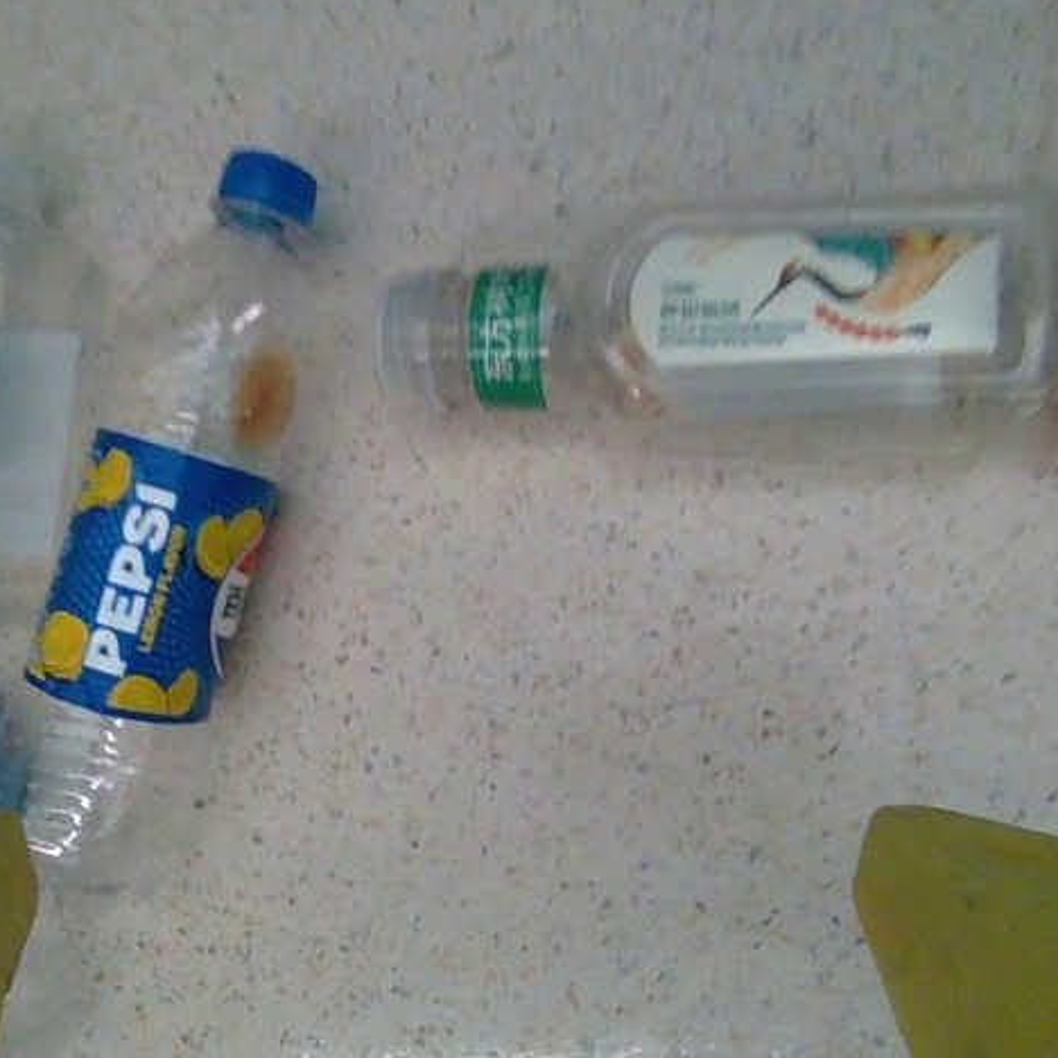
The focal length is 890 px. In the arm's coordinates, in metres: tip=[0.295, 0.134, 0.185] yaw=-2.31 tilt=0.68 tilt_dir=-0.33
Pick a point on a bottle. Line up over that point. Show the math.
Bottle: at (177, 503)
Spot straight below the gripper: (623, 733)
Gap right in the picture: about -0.114 m
Gap up in the picture: about 0.065 m
Picture right, in the arm's axes = (cos(yaw), sin(yaw)) = (cos(-2.31), sin(-2.31)) = (-0.674, -0.739)
Picture up, in the arm's axes = (-sin(yaw), cos(yaw)) = (0.739, -0.674)
Move = gap right * picture right + gap up * picture up = -0.114 * (-0.674, -0.739) + 0.065 * (0.739, -0.674) = (0.125, 0.040) m
New position = tip + move = (0.295, 0.134) + (0.125, 0.040) = (0.420, 0.174) m
Length of the move = sqrt(0.125^2 + 0.040^2) = 0.131 m
Already lined up (within 0.02 m)? 0.131 >= 0.02, so no
